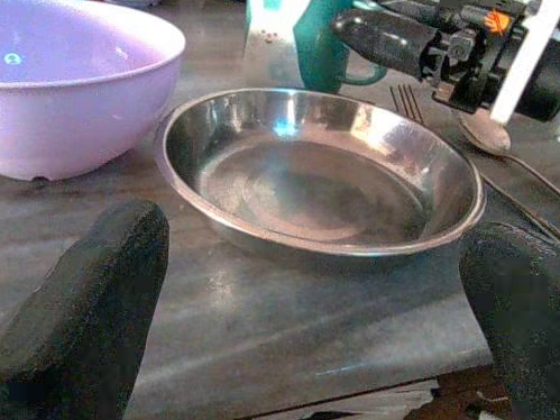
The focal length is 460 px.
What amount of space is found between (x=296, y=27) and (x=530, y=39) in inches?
5.22

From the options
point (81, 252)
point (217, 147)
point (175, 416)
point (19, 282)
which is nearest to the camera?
point (81, 252)

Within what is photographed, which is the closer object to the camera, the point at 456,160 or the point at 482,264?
the point at 482,264

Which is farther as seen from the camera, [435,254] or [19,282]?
[435,254]

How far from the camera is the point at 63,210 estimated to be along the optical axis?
0.204 meters

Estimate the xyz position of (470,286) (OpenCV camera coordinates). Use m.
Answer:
(0.041, 0.016, 0.098)

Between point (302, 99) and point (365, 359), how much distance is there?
16.4cm

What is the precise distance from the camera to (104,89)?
17.3cm

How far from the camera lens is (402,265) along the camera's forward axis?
0.205 metres

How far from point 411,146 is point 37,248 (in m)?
0.197

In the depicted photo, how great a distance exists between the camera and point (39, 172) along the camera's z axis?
0.625 ft

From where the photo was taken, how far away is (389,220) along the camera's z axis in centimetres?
23.4

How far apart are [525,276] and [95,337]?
7.0cm

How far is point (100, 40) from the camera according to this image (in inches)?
10.52

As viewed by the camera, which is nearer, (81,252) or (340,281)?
(81,252)

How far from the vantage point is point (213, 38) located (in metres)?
0.452

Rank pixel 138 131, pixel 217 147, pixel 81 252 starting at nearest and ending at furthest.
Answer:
pixel 81 252 < pixel 138 131 < pixel 217 147

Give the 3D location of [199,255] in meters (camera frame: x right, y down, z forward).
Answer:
(-0.034, 0.019, 0.194)

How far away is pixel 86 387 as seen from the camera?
6.4 centimetres

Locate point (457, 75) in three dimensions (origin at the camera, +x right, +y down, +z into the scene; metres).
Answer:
(0.092, -0.070, 0.237)

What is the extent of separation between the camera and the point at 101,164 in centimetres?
21.2

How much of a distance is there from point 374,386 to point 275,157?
13.9 cm

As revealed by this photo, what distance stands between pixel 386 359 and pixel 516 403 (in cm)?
8.7
